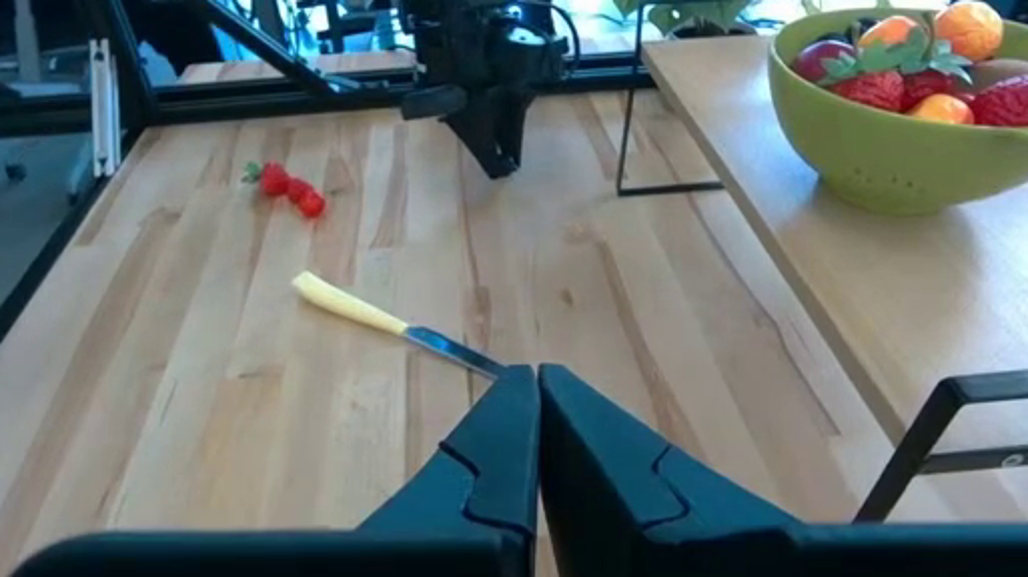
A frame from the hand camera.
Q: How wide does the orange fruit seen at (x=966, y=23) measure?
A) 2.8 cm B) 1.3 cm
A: A)
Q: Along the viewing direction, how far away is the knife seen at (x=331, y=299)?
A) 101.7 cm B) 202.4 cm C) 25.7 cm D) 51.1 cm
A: D)
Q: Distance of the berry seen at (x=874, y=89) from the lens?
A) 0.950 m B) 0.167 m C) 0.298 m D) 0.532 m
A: C)
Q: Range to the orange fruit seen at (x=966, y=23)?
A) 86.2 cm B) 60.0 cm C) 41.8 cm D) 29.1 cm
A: D)
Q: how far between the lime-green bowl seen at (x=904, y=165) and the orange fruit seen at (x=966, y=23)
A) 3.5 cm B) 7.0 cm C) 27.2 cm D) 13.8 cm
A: B)
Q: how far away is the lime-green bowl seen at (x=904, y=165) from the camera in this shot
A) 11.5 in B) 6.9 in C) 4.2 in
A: A)
